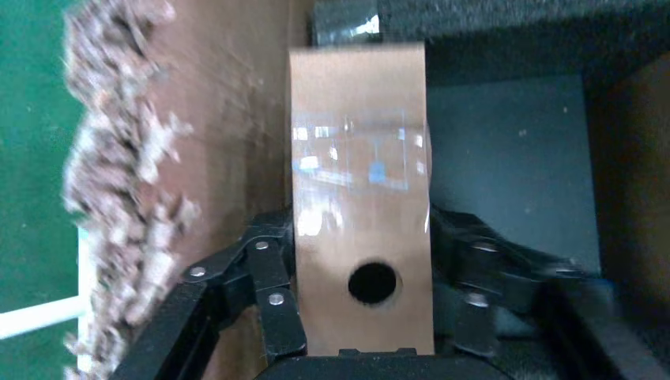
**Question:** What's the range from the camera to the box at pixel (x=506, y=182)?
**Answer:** 0.268 metres

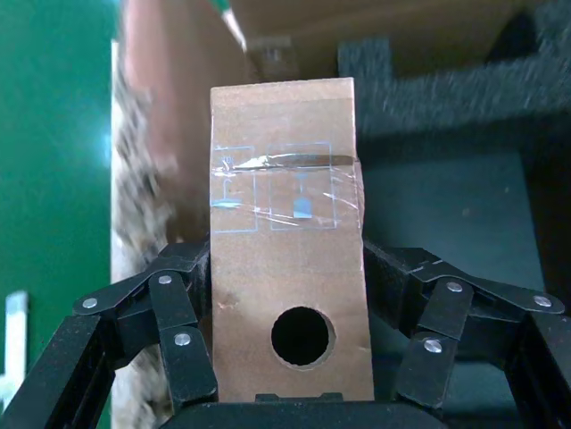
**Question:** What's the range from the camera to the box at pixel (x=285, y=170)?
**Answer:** 0.142 metres

